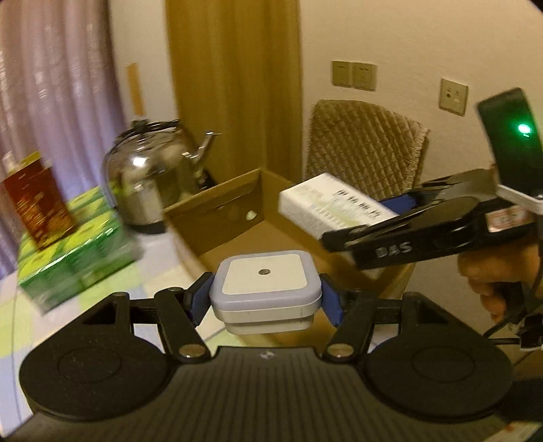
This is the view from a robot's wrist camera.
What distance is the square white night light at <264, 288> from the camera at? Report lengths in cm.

12.3 cm.

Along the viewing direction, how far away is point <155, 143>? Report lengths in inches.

20.1 in.

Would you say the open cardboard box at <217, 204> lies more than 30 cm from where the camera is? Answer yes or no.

Yes.

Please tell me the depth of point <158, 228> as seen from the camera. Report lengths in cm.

53.6 cm.

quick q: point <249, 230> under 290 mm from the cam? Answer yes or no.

No.

